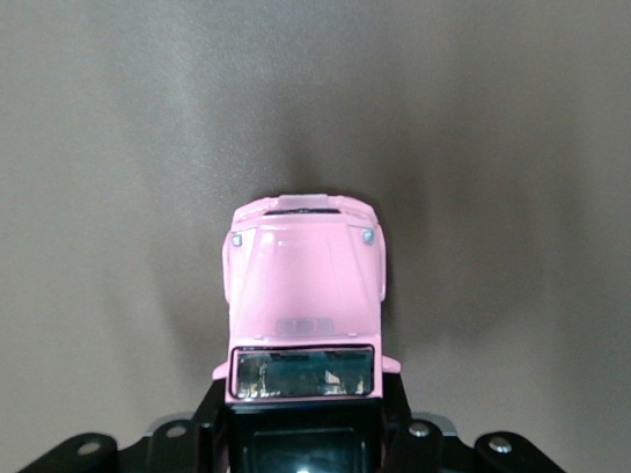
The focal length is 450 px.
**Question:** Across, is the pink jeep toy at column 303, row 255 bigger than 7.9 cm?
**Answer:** No.

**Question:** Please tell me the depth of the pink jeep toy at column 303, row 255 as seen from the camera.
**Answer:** 4.8 in from the camera.

